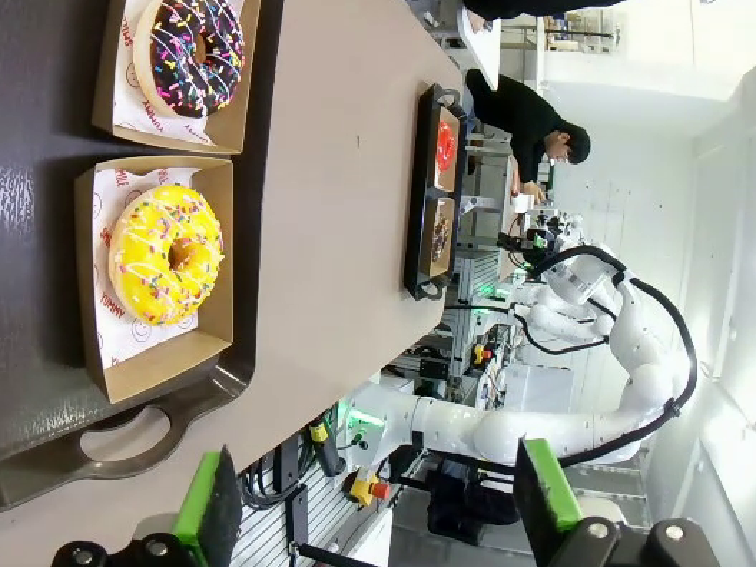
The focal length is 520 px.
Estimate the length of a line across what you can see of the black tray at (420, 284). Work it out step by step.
Actual size ≈ 41.5 cm
Edges: (428, 296), (445, 89)
Apparent size = √((445 - 428)² + (296 - 89)²) = 208 px
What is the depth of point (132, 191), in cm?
30.6
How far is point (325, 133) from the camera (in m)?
0.570
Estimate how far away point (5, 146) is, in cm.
22.0
